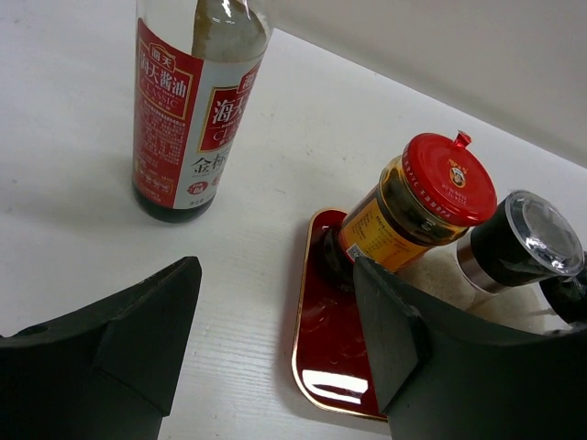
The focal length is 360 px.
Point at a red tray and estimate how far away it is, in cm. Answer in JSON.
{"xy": [328, 359], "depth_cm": 27.0}
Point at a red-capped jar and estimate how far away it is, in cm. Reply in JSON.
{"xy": [435, 192], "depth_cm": 20.0}
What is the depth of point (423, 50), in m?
0.519
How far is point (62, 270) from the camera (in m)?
0.236
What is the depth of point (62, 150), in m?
0.278
